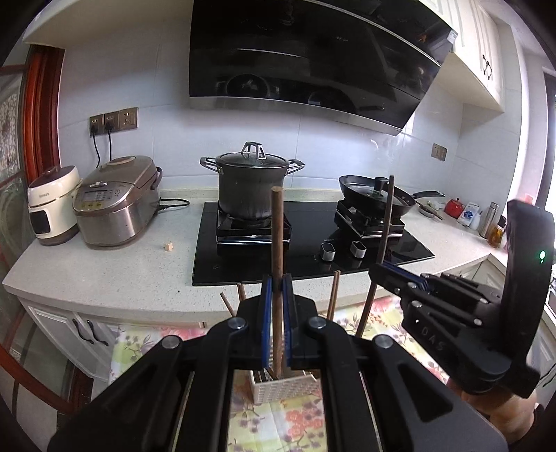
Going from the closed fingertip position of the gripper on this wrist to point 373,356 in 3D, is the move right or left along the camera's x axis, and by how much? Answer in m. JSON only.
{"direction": "right", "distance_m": 0.036}

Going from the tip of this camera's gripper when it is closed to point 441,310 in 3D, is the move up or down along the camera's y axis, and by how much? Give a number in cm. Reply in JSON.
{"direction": "down", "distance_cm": 1.9}

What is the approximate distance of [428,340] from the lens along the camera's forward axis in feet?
0.286

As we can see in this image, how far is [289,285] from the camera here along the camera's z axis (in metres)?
0.110

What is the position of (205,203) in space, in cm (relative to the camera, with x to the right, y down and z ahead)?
(-28.3, -9.9, 81.1)

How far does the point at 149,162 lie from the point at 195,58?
372 mm

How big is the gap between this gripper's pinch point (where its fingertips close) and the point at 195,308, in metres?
0.332

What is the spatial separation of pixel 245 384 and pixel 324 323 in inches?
15.19

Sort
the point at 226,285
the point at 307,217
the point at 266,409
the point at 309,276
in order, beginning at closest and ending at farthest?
the point at 266,409
the point at 226,285
the point at 309,276
the point at 307,217

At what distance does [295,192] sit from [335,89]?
0.484 meters

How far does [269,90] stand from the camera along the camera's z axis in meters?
0.620

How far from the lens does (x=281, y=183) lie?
0.597 metres

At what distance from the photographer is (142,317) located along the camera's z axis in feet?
1.202

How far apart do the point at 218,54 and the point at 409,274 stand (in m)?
0.707

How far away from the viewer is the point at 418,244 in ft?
2.282

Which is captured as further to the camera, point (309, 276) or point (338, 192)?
point (338, 192)

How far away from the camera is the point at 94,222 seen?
425mm

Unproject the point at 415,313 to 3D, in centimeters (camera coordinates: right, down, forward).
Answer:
(8.8, 5.4, 10.8)

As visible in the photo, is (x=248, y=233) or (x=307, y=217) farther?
(x=307, y=217)

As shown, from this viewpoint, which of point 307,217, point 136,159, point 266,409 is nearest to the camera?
point 266,409

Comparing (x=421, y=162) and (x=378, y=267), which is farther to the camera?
(x=421, y=162)

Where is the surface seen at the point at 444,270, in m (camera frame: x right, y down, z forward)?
(0.586, 0.145, 0.571)

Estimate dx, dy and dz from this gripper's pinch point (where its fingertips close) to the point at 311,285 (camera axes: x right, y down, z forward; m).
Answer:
(0.080, 0.098, 0.357)

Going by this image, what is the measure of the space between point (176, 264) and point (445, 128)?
162.4 cm

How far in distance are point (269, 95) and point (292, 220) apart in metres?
0.456

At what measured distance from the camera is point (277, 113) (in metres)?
0.781

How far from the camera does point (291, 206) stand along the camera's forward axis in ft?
2.869
